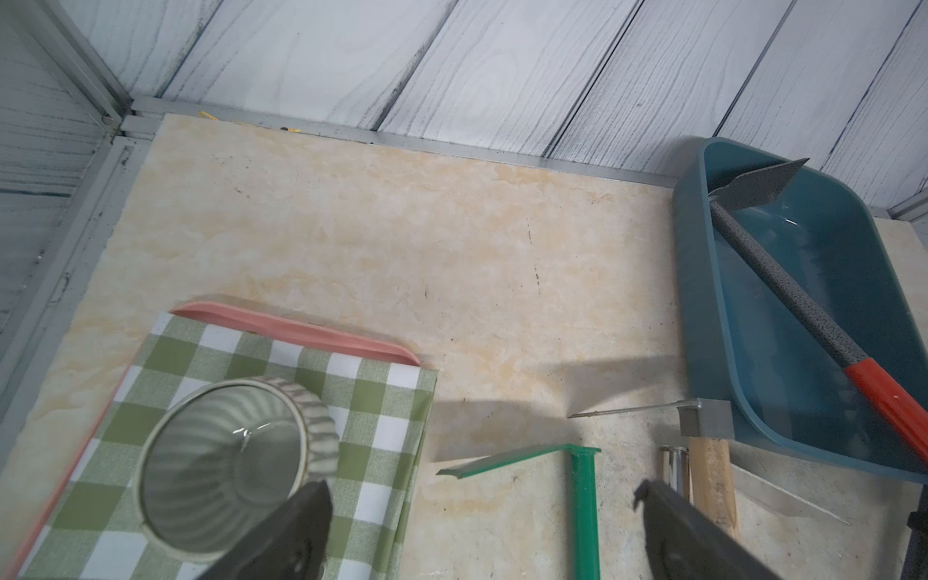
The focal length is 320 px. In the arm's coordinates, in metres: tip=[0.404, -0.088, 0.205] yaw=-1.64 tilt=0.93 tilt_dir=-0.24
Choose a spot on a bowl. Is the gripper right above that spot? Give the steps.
Bowl: pixel (246, 440)
Spot straight below the gripper: (423, 478)
Error right in the image ≈ -0.134 m
Error up in the image ≈ 0.025 m
Image right, in the arm's axes = (cos(yaw), sin(yaw)) = (cos(-1.64), sin(-1.64)) = (-0.069, -0.998)
Image up, in the arm's axes = (-sin(yaw), cos(yaw)) = (0.998, -0.069)
Move = error right × image right + error up × image up = -0.134 × (-0.069, -0.998) + 0.025 × (0.998, -0.069) = (0.034, 0.132) m
New position = tip + move = (0.404, -0.088) + (0.034, 0.132) = (0.438, 0.044) m
Length of the move = √(0.034² + 0.132²) = 0.136 m
Lined up (within 0.02 m)? 0.136 ≥ 0.02, so no
